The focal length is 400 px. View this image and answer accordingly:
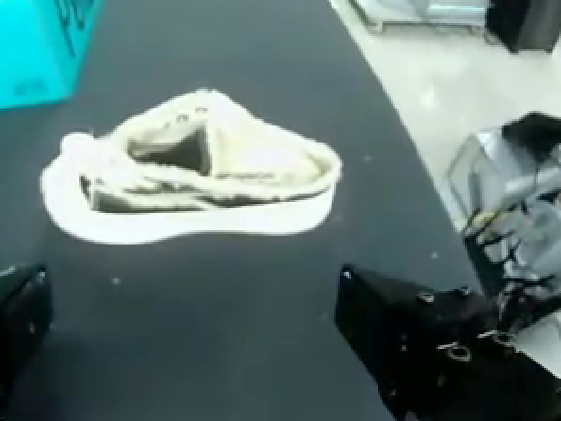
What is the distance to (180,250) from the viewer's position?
343mm

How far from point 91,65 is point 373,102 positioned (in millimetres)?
376

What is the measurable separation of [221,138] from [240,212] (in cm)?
6.5

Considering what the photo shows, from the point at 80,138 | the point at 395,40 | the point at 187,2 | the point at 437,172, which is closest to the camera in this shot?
the point at 80,138

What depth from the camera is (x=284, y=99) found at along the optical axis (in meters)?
0.456

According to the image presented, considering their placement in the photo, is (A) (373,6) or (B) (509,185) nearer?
(B) (509,185)

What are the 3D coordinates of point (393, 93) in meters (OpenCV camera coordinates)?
(0.485, -0.459, 1.570)

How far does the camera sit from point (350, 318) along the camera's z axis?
0.108 meters

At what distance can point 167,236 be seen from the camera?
0.347m

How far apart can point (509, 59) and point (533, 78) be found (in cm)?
17.6

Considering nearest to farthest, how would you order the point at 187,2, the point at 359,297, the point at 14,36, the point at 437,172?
the point at 359,297 < the point at 14,36 < the point at 187,2 < the point at 437,172

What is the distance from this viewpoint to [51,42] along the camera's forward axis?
0.365 metres

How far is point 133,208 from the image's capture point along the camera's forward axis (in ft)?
1.007

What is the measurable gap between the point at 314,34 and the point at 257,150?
27.8 centimetres

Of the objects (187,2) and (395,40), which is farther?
(395,40)

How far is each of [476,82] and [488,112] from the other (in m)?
0.205

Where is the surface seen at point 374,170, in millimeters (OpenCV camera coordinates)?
(99, -38, 407)

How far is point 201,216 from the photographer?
0.335 m

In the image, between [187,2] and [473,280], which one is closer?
[473,280]

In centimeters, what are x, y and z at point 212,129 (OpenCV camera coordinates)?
(-5.4, -6.5, 31.3)

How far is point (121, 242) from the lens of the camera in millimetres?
338

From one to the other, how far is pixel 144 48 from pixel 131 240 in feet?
0.995

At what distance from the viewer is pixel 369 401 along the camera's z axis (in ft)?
0.935
